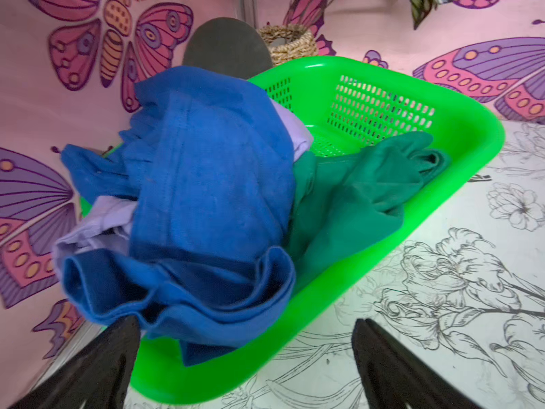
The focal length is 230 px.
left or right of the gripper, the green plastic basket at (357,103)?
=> right
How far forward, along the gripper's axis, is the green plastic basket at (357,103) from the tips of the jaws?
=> 29.7 centimetres
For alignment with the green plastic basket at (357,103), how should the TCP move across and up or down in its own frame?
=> right 16.3 centimetres, then up 5.6 centimetres
